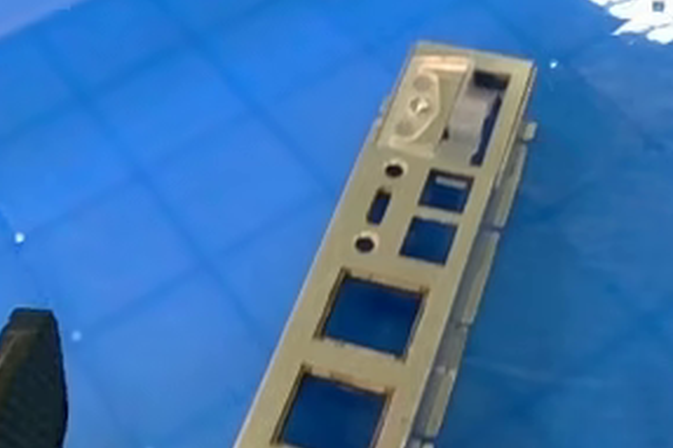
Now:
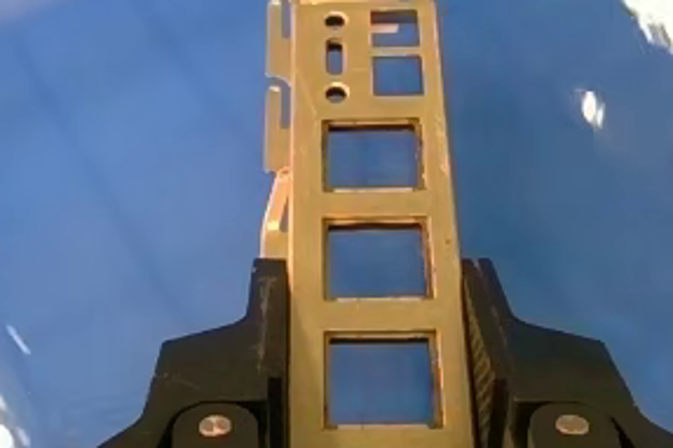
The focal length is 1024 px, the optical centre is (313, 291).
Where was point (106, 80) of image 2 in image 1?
[32, 129]
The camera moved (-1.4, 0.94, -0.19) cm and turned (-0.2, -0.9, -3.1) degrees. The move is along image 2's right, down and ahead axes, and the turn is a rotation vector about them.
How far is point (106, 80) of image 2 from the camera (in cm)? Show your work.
Same point in image 1: (32, 129)
Lens distortion: small
With the camera's turn undone = (32, 129) rotated by (0.2, 0.9, 3.1) degrees = (58, 112)
Shift in x = 58 - 106 = -48 px
Pixels from centre = 58 - 313 = -255 px
Depth = (focal length * move right - pixels from centre * move ahead) / shift = (1024 * (-1.4) - (-255) * (-0.19)) / (-48) = (-1433.6 - 48.45) / (-48) = -1482.05 / (-48) = 30.9 cm
